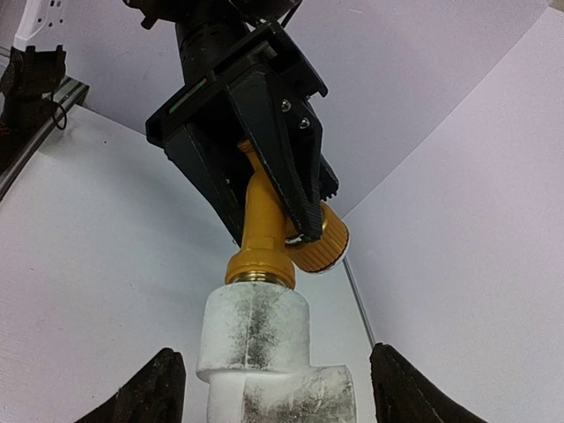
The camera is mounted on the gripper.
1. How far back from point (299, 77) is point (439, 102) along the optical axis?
51.2cm.
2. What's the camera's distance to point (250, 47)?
14.3cm.
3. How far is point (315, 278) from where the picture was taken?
63.6cm.
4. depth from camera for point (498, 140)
55.6cm.
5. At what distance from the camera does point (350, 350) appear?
54.1cm.
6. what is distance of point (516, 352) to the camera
38.0cm.
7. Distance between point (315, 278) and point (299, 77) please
52.8cm.
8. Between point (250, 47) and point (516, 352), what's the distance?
60.2cm.
